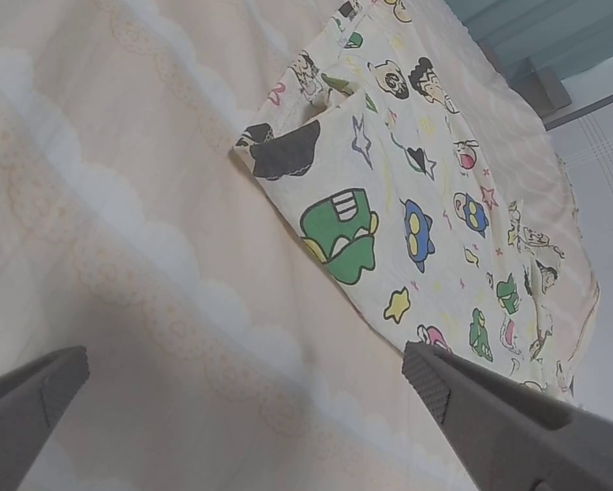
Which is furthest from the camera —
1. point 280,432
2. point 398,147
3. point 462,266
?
point 462,266

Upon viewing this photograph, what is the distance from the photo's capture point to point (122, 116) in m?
0.104

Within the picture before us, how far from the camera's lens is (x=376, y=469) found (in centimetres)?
17.0

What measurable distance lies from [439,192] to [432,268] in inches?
3.90

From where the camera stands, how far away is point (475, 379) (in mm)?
77

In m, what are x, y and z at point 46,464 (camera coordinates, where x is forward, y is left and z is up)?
(0.070, 0.069, -0.066)

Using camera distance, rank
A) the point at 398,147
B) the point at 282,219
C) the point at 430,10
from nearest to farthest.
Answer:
the point at 282,219 → the point at 398,147 → the point at 430,10

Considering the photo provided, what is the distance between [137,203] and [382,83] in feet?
0.670

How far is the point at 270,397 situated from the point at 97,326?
7.2 centimetres

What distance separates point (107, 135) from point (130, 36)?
5.1 centimetres

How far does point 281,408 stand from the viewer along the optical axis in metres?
0.133

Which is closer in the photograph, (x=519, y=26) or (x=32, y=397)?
(x=32, y=397)

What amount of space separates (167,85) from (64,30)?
48mm

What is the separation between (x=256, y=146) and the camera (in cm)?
13.0

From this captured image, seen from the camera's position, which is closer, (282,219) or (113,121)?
(113,121)

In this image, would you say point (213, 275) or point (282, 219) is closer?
point (213, 275)

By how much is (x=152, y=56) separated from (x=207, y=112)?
35 millimetres

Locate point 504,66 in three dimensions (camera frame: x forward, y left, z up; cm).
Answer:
(142.3, -102.5, 83.2)

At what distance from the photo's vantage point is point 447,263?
0.248 metres

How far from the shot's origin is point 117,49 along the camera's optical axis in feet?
0.344

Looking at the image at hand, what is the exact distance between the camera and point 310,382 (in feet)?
0.483

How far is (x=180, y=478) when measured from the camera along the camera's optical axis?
0.320 ft

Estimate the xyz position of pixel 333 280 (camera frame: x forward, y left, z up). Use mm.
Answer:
(171, -14, -18)
